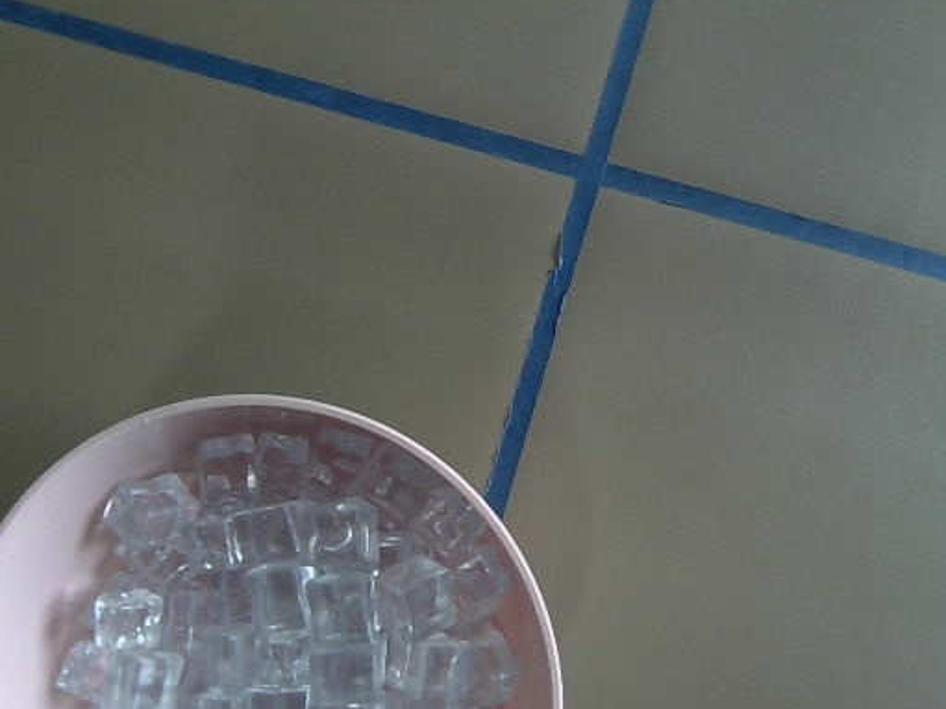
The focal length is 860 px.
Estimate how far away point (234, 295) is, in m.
0.37
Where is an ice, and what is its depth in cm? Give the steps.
Pixel: (124, 615)
Opposite edges: (95, 618), (160, 618)
Size in pixels = 160 - 95 = 65 px
Actual size: about 2.3 cm
Depth = focal length * actual size / size in pixels = 860 * 2.3 / 65 = 30.4 cm
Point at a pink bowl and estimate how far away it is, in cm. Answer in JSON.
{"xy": [39, 574], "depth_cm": 30.7}
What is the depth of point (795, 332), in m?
0.36
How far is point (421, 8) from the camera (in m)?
0.36
